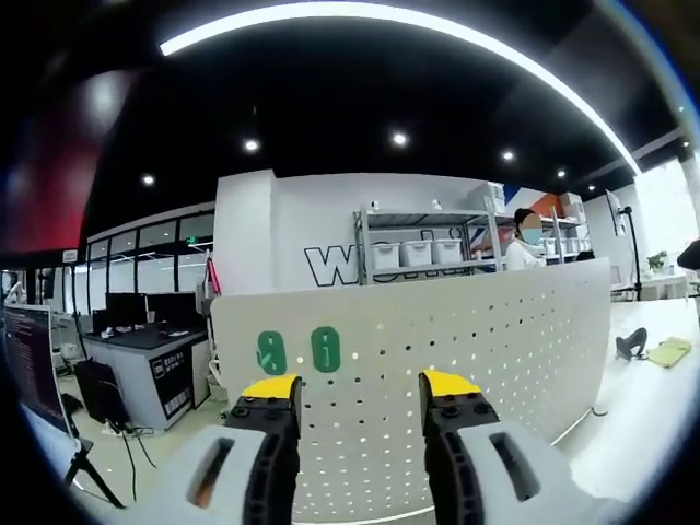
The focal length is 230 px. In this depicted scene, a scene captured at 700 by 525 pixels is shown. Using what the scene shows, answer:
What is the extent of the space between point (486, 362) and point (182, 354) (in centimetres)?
230.1

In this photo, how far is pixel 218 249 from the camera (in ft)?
7.361

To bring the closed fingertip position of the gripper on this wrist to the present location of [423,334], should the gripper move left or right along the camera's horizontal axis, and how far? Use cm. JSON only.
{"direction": "right", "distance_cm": 6.9}

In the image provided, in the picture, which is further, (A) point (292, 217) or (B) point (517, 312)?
(A) point (292, 217)

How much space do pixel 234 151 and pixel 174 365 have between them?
2.643 meters

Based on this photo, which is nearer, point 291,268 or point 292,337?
point 292,337

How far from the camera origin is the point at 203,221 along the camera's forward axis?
296.0cm

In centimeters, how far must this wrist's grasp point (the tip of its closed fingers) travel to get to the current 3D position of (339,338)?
8.3

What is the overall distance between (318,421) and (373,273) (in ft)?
6.362

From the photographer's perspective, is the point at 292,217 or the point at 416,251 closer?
the point at 416,251

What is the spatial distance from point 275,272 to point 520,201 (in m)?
3.941

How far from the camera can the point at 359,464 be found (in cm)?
19.5

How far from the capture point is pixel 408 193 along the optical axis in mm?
2872

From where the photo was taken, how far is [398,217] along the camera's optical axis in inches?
91.33

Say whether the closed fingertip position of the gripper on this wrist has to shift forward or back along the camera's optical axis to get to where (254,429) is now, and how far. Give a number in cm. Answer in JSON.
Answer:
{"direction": "back", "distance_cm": 6.4}

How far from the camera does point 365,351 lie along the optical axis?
0.207 metres

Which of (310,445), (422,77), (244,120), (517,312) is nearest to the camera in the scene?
(310,445)

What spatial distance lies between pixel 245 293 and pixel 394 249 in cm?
159.3

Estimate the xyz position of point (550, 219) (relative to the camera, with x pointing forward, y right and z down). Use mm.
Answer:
(2504, 2934, -729)

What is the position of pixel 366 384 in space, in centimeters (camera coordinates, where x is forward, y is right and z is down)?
(20.4, 1.1, 11.3)

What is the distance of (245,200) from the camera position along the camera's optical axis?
233.4 cm

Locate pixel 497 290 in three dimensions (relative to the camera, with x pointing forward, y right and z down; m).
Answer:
(0.227, 0.160, 0.026)

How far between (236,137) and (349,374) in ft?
10.111

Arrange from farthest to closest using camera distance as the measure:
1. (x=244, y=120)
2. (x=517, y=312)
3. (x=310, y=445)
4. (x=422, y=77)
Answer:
1. (x=244, y=120)
2. (x=422, y=77)
3. (x=517, y=312)
4. (x=310, y=445)

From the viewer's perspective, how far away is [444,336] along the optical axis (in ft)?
0.709

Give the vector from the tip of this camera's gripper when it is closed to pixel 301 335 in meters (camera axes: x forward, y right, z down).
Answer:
(0.078, -0.048, 0.012)

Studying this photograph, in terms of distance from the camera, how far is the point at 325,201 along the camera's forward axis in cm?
273.5
